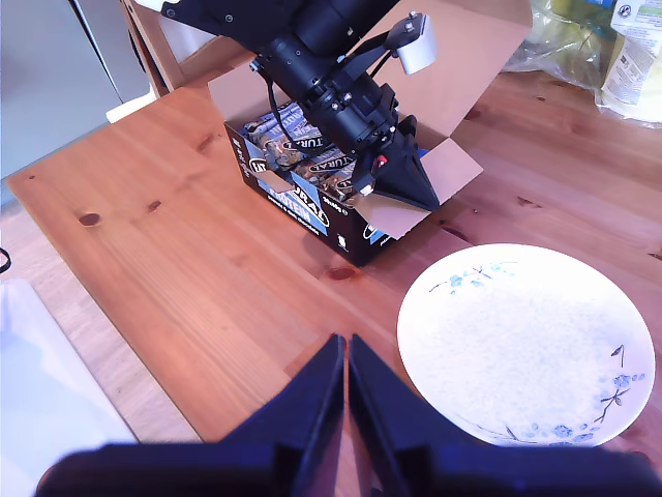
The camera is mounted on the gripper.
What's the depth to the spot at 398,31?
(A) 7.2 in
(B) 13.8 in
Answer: (B)
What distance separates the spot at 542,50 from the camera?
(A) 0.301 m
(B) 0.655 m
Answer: (B)
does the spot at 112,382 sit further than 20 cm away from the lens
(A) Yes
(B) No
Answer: (A)
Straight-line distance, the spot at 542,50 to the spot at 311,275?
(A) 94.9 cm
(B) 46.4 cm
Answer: (B)
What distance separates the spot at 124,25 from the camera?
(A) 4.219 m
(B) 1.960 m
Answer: (B)
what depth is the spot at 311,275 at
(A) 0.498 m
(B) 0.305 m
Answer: (A)
